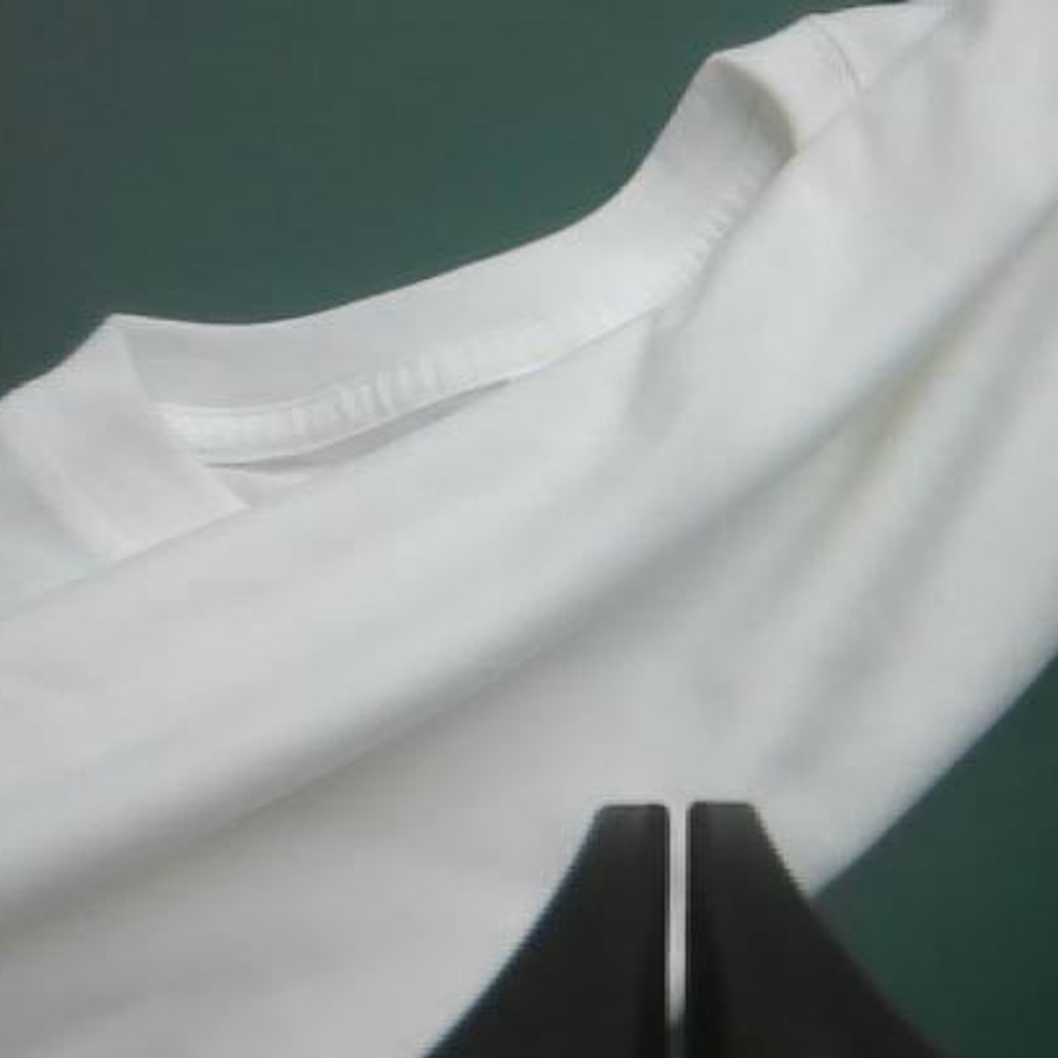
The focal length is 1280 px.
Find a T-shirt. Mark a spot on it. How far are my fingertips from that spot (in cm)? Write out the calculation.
Where the fingertips would meet: at (692, 893), depth ≈ 12.0 cm
T-shirt: at (275, 635), depth ≈ 23.2 cm
Forward = object depth - fingertip depth = 23.2 - 12.0 = 11.2 cm
Right of the fingertips ≈ -7.4 cm
Down from the fingertips ≈ -1.7 cm
Straight-line distance = sqrt(forward^2 + right^2 + down^2) = sqrt(11.2^2 + (-7.4)^2 + (-1.7)^2) = 13.5 cm
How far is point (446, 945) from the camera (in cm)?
23.0
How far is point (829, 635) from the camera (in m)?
0.26
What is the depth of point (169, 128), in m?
0.26
